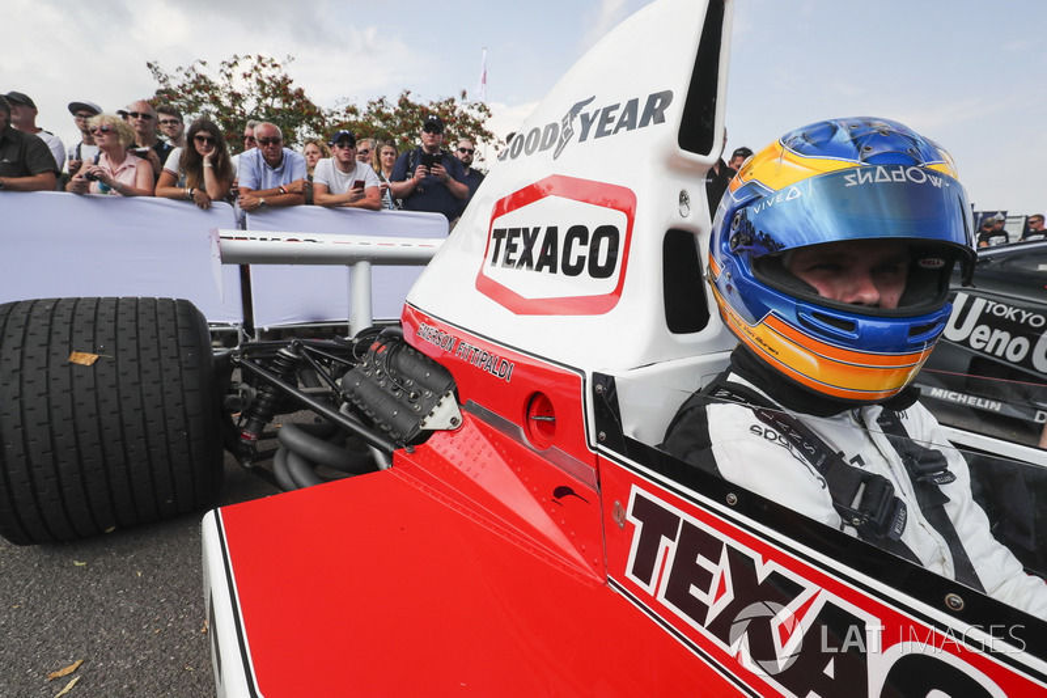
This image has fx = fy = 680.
How far would I have to move to get from the helmet visor seen at (863, 210) to the racing helmet seen at (834, 211) in a straight line? A rough figure will do.
Answer: Around 28 millimeters, point to point.
Does the man wearing cap seen at (429, 174) fall at a range of less than 2600 millimeters from the camera? Reply YES or NO.
Answer: NO
At what distance from the camera does the black seat belt seen at (838, 474) appear? A rough figure will do.
Answer: 693 millimeters from the camera.
depth of the racing helmet seen at (834, 211)
A rough figure will do.
Answer: The racing helmet seen at (834, 211) sits about 742 millimeters away.
delta depth point (66, 244) vs point (692, 478)? A rough figure will do.
Answer: Estimated 2151 millimeters.
If you measured from the camera, would the helmet visor seen at (863, 210) or point (967, 430) be closer?
Answer: The helmet visor seen at (863, 210) is nearer the lens.
Tell me the distance from the camera to point (821, 597). A rough figure will do.
Answer: Approximately 601 millimeters.
From the man wearing cap seen at (429, 174), how far is point (821, 597)? A rough figure will do.
Answer: Best guess: 3144 millimeters.
